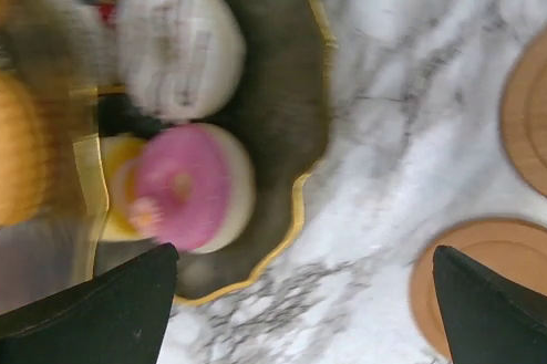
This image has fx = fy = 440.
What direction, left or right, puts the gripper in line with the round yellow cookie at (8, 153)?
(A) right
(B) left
B
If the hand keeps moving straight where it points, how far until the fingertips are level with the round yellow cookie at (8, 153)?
1.8 cm
